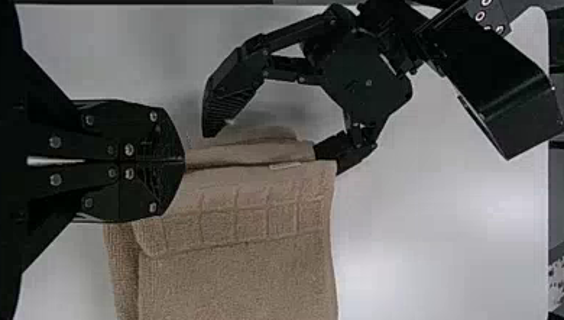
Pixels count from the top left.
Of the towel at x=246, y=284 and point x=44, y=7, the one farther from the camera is the towel at x=246, y=284.
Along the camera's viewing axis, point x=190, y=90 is 26.7 cm out.
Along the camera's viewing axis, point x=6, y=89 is 9.8 cm out.
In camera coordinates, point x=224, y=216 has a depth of 26.0 cm.
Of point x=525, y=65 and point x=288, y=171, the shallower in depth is point x=525, y=65.
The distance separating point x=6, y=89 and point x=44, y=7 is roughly 16.7 cm.
